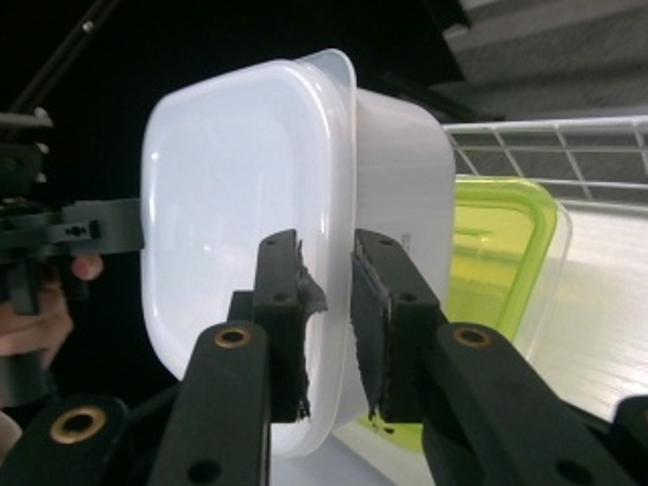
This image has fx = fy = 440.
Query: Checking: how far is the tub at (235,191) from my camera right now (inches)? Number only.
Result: 5.8
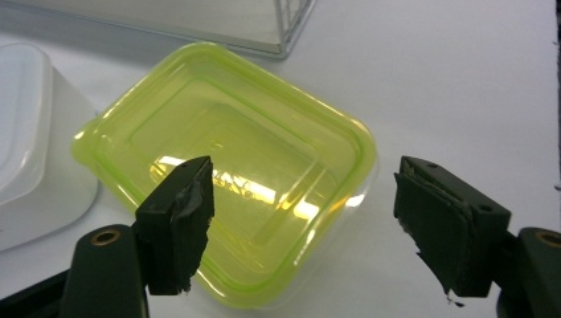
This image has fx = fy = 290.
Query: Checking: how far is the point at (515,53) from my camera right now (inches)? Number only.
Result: 9.0
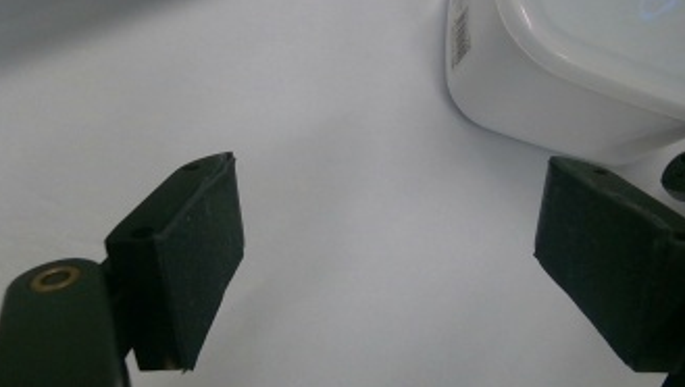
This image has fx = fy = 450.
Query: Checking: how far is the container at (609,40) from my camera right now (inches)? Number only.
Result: 6.6
